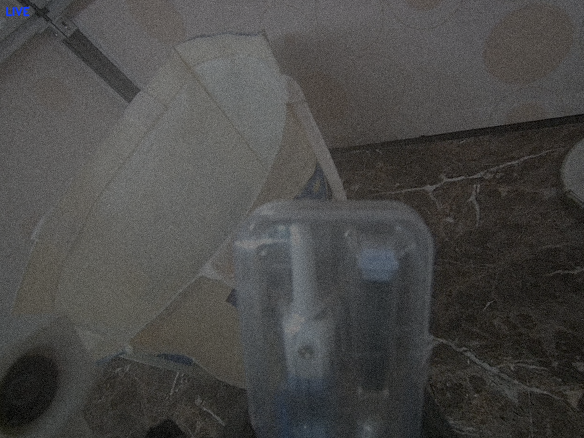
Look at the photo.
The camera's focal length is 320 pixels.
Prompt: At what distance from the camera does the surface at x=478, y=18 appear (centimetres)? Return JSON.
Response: {"estimate_cm": 39.6}

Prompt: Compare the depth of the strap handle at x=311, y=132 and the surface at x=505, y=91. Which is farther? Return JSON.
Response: {"estimate": "surface at x=505, y=91"}

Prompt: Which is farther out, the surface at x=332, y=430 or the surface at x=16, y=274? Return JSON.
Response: {"estimate": "surface at x=16, y=274"}

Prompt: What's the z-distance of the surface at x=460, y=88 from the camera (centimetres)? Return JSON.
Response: {"estimate_cm": 47.9}

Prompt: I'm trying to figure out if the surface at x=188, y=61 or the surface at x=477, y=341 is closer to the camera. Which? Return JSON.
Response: {"estimate": "surface at x=477, y=341"}

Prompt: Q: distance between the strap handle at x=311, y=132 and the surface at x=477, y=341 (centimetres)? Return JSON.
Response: {"estimate_cm": 28.5}

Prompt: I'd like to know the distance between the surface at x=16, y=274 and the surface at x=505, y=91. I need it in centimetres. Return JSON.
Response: {"estimate_cm": 90.7}

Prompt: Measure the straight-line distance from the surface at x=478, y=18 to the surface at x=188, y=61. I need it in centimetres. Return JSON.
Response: {"estimate_cm": 39.0}

